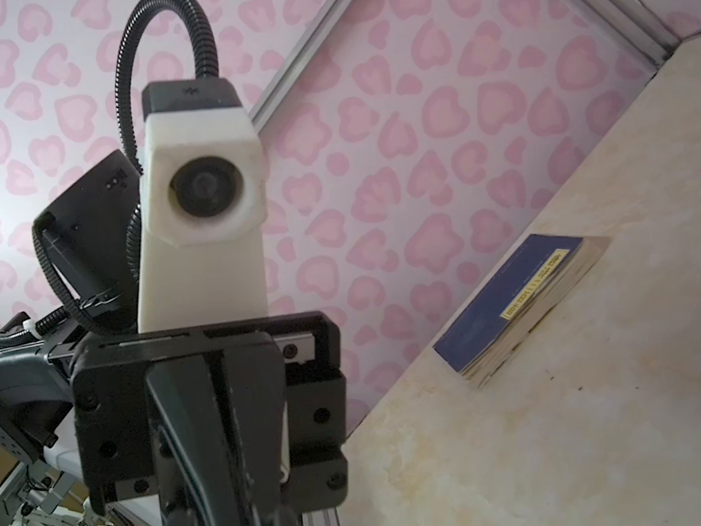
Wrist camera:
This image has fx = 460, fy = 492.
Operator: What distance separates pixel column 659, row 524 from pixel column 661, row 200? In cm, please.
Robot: Roughly 31.0 centimetres
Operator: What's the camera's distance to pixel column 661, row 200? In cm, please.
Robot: Roughly 54.8 centimetres
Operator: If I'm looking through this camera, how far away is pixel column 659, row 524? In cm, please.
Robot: Roughly 34.4 centimetres
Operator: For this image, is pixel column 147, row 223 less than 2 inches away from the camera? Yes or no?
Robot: No
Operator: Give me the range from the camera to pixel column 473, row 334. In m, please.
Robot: Roughly 0.617 metres
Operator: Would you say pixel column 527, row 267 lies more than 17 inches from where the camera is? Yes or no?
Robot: Yes
